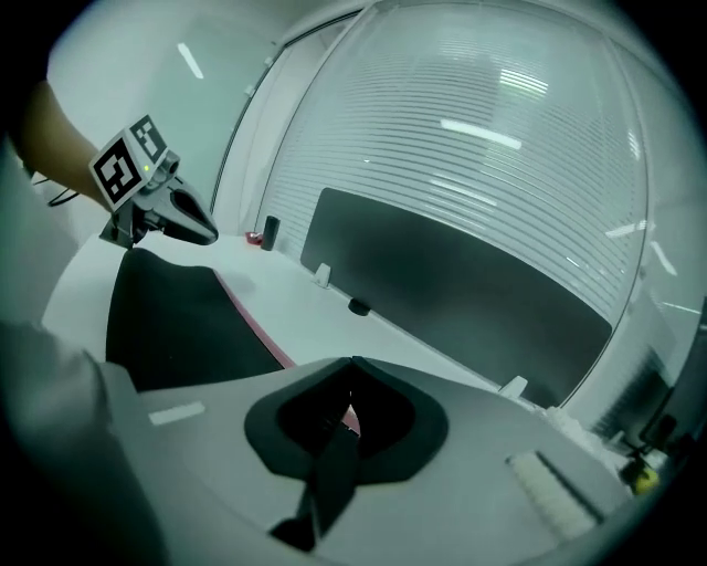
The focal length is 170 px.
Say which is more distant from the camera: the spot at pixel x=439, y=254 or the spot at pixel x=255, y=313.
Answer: the spot at pixel x=439, y=254
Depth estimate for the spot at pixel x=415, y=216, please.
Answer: about 31.9 cm
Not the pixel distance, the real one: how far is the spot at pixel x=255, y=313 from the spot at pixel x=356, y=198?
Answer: about 32.9 cm
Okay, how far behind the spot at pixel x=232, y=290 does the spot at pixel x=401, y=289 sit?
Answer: about 6.8 cm
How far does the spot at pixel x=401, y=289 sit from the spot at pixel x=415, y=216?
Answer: about 15.4 cm
